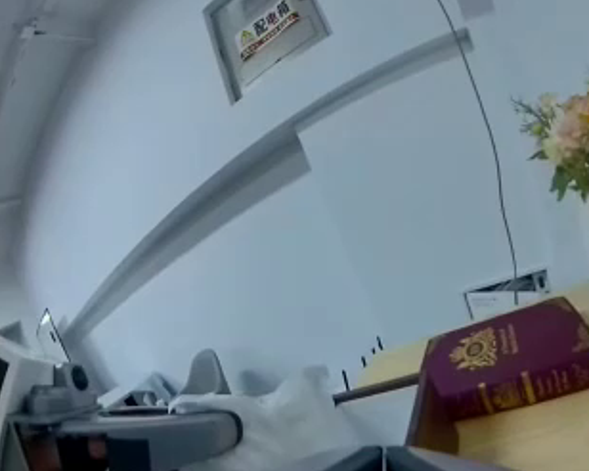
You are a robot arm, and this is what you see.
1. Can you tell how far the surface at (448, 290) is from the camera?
88.2 centimetres
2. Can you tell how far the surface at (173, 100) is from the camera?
144.2 centimetres
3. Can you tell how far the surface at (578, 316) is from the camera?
22.3 centimetres
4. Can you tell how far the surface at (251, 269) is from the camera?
143.8 centimetres
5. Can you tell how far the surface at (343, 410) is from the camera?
28.6 centimetres
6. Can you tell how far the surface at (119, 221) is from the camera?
181.5 centimetres
